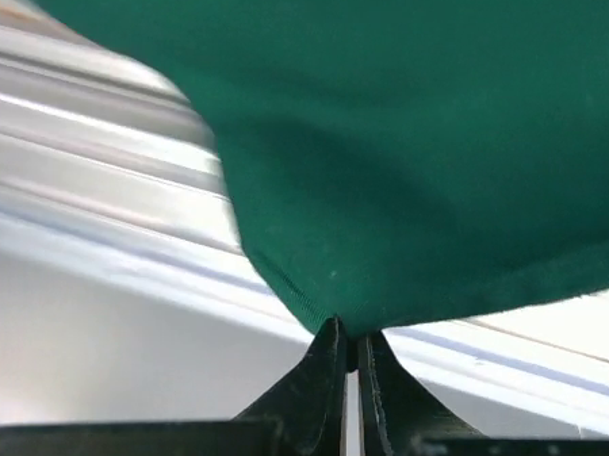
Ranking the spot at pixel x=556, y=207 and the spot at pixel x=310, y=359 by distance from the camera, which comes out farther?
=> the spot at pixel x=556, y=207
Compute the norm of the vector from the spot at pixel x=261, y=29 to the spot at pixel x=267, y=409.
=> 9.9 cm
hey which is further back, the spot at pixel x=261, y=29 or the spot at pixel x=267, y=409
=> the spot at pixel x=261, y=29
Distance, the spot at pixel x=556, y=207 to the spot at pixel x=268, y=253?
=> 9.1 cm
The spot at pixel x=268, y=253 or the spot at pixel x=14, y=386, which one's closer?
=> the spot at pixel x=268, y=253
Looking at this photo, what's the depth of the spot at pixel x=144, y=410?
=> 34.0 cm
